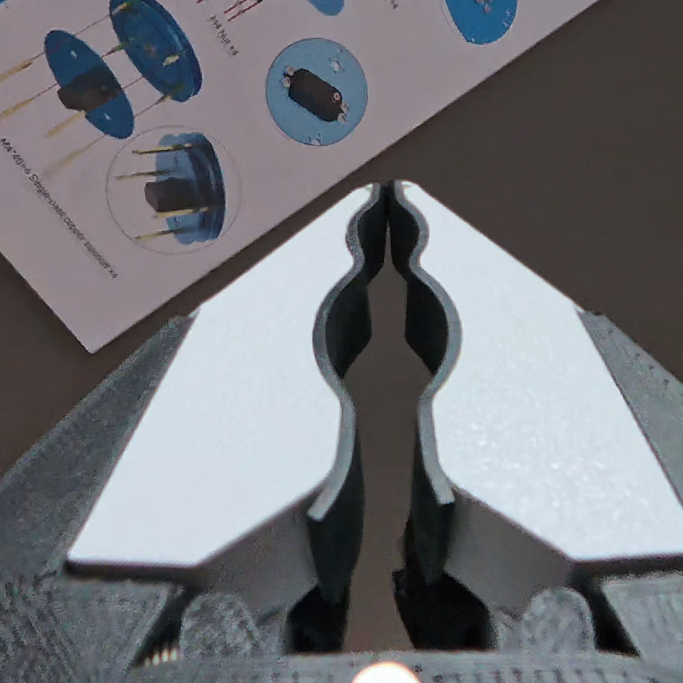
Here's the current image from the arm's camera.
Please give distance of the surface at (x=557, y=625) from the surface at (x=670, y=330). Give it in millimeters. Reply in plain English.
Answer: distance from the surface at (x=557, y=625) to the surface at (x=670, y=330) is roughly 320 mm
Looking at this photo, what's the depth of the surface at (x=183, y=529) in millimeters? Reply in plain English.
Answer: The surface at (x=183, y=529) sits 72 mm from the camera.
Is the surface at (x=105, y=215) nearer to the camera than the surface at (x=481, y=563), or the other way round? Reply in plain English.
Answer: Of the surface at (x=481, y=563) and the surface at (x=105, y=215), the camera is closer to the surface at (x=481, y=563).
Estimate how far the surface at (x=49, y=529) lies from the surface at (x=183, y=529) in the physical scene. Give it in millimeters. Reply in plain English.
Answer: Straight-line distance, the surface at (x=183, y=529) to the surface at (x=49, y=529): 14 mm.
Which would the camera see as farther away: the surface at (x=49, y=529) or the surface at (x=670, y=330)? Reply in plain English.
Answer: Checking the surface at (x=49, y=529) against the surface at (x=670, y=330), the farther from the camera turns out to be the surface at (x=670, y=330).
